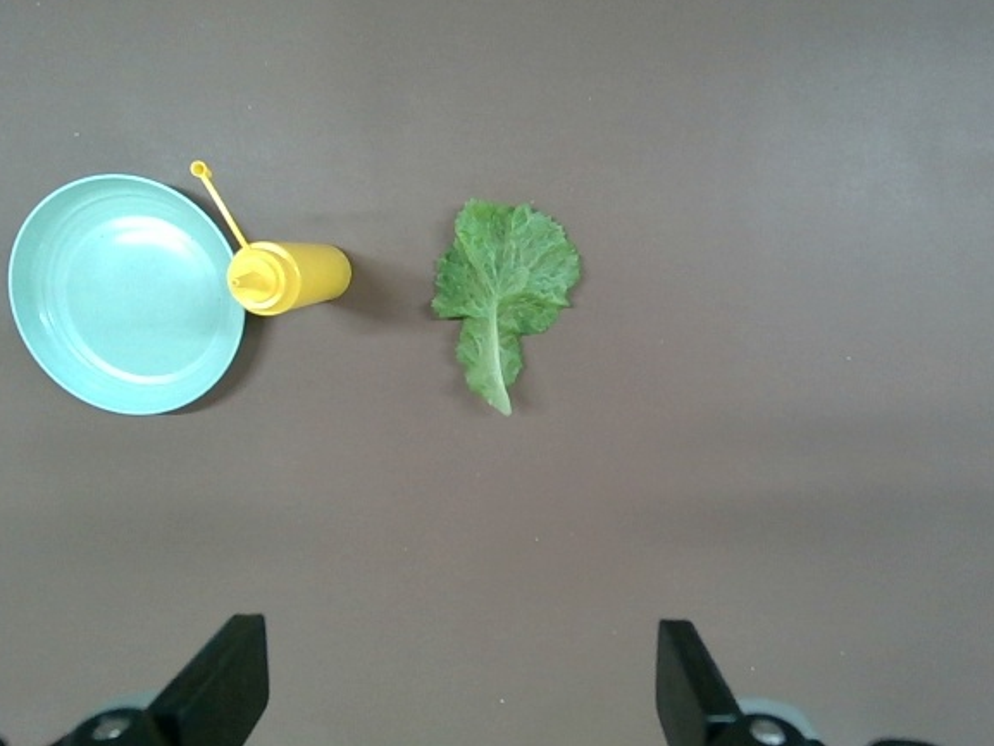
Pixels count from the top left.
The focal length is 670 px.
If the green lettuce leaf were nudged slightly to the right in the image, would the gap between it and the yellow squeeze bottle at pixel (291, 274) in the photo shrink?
No
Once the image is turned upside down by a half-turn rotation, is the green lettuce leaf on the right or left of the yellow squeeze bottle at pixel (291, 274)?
Left
